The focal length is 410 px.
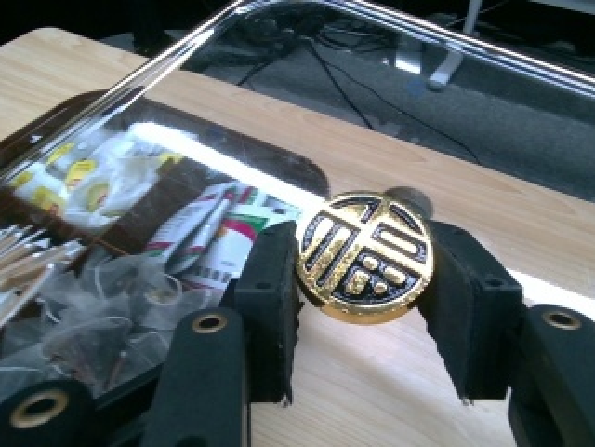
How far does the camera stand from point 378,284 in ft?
0.284

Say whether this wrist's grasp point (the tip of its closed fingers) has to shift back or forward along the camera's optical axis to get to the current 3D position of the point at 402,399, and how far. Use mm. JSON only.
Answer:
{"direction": "forward", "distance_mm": 147}

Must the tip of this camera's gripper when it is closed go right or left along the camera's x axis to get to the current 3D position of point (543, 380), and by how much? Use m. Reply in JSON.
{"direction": "right", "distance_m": 0.021}

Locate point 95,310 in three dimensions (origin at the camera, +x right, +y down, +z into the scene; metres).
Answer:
(-0.119, 0.051, 0.248)

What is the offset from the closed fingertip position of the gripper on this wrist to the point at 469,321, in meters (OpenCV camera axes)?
(0.015, 0.012, -0.039)

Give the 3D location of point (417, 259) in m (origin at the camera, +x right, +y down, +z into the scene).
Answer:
(0.026, 0.008, 0.087)

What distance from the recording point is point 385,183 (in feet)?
1.240

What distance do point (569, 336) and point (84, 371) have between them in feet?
0.789

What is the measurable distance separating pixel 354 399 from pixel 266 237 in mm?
205

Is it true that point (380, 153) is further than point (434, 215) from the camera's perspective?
Yes

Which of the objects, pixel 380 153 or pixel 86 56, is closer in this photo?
pixel 380 153

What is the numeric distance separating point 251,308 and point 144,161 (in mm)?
285

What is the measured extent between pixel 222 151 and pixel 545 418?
0.312m

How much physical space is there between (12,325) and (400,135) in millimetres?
1338

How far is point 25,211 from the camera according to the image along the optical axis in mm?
309

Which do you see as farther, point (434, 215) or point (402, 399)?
point (434, 215)

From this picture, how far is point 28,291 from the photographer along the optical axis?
0.256 meters

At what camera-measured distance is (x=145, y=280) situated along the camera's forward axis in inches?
10.03

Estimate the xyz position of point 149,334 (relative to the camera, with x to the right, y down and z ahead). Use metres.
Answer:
(-0.083, 0.063, 0.235)

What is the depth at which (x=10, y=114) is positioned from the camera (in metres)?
0.451

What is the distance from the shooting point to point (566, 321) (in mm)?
65

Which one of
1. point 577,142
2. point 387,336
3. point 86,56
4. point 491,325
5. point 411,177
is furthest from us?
point 577,142

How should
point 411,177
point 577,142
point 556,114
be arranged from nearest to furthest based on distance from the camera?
point 411,177 < point 577,142 < point 556,114

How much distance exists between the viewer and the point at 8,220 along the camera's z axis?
323 mm

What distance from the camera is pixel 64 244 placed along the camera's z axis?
27.4 centimetres

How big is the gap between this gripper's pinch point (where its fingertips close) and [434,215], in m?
0.264

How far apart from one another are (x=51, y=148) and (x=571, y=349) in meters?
0.377
